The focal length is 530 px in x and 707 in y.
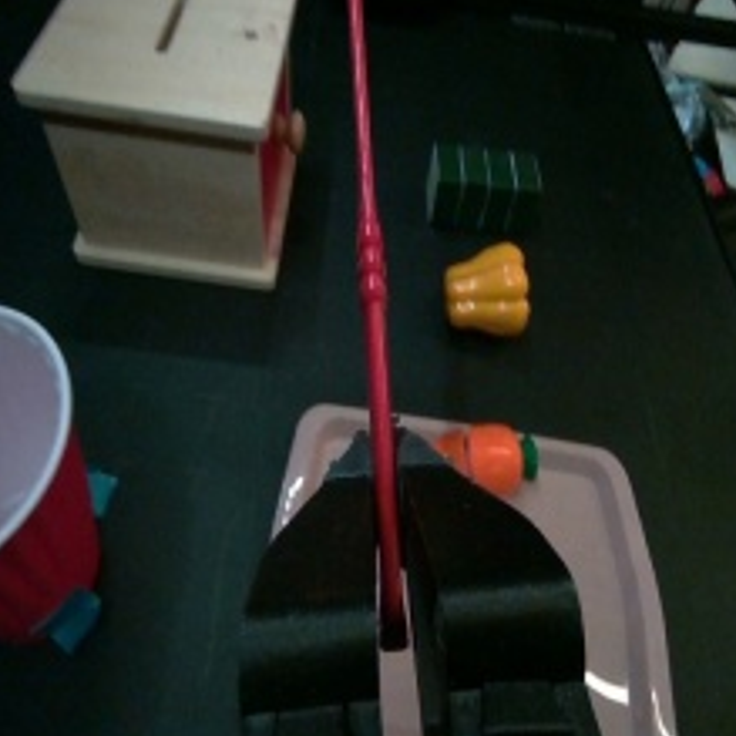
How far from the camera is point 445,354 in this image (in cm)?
38.1

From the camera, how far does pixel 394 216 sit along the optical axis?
1.450 feet

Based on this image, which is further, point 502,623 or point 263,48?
point 263,48

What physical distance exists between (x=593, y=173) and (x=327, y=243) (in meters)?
0.266

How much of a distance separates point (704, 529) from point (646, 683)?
0.342ft

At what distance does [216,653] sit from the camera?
272 millimetres

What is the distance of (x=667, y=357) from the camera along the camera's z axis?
40.1 centimetres

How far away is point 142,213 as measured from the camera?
0.354 meters

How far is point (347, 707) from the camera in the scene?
71 mm

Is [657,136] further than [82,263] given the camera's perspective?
Yes

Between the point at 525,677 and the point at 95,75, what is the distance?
338 mm

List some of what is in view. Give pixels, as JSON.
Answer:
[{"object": "knife", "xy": [371, 243]}]

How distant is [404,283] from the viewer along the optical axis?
16.10 inches

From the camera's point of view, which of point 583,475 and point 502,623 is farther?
point 583,475

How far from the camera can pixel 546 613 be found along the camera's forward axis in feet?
0.242

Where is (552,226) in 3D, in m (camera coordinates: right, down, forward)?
(0.160, -0.092, 0.456)

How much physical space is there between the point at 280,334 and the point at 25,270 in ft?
0.611

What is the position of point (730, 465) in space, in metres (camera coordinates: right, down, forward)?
(0.254, 0.051, 0.363)
